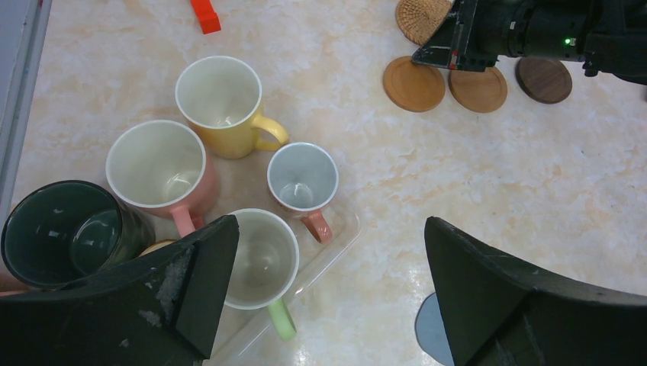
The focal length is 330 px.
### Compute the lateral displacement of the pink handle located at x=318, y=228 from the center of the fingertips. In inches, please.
0.4 inches left

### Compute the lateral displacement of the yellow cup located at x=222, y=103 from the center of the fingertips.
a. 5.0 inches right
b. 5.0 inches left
b

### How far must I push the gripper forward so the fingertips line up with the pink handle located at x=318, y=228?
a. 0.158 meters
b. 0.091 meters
b

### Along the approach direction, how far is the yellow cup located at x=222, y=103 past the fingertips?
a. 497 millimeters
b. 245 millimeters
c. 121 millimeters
b

